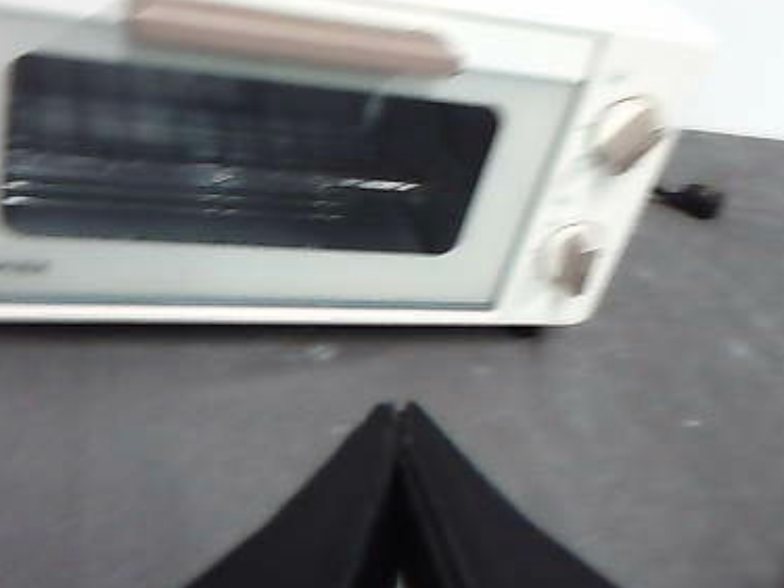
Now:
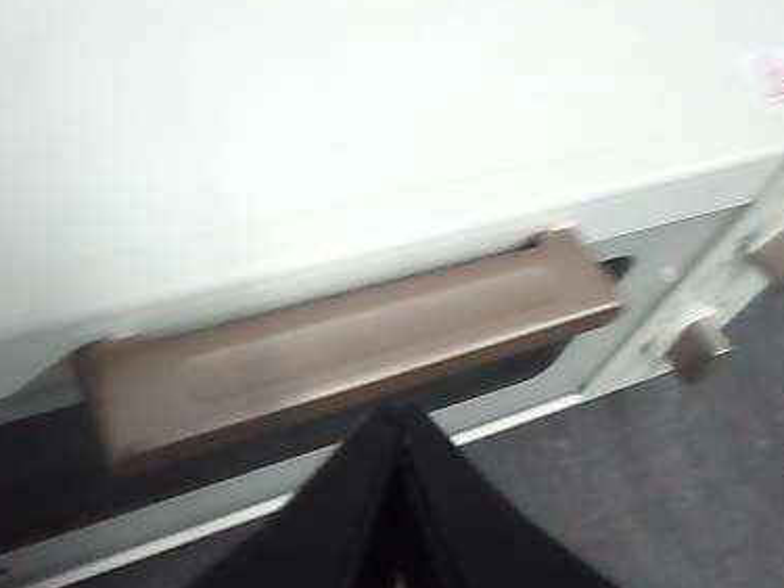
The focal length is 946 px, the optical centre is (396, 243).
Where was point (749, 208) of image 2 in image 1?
[585, 88]
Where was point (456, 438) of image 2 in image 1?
[391, 319]
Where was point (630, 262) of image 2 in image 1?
[502, 115]
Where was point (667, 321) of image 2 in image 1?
[550, 225]
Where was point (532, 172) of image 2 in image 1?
out of view
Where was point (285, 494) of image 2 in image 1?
[251, 316]
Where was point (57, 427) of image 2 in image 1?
[108, 83]
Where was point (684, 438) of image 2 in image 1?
[590, 390]
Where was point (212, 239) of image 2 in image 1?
out of view
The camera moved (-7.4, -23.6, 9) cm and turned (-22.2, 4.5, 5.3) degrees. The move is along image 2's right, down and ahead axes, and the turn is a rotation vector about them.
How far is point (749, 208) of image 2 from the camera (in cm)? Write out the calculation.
In image 1: (585, 88)
Lens distortion: small
Corrected for the turn = (585, 88) rotated by (22.2, -4.5, -5.3) degrees = (496, -348)
Disparity in y = -348 - 208 = -556 px
Pixels from centre = -348 - 243 = -591 px
Depth = (focal length * move down - pixels from centre * move ahead) / disparity = (946 * (-23.6) - (-591) * 9) / (-556) = (-22325.6 - (-5319)) / (-556) = -17006.6 / (-556) = 30.6 cm
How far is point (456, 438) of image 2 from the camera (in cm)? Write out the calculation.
In image 1: (391, 319)
Lens distortion: small
Corrected for the turn = (391, 319) rotated by (22.2, -4.5, -5.3) degrees = (303, -53)
Disparity in y = -53 - 438 = -491 px
Pixels from centre = -53 - 243 = -296 px
Depth = (focal length * move down - pixels from centre * move ahead) / disparity = (946 * (-23.6) - (-296) * 9) / (-491) = (-22325.6 - (-2664)) / (-491) = -19661.6 / (-491) = 40.0 cm
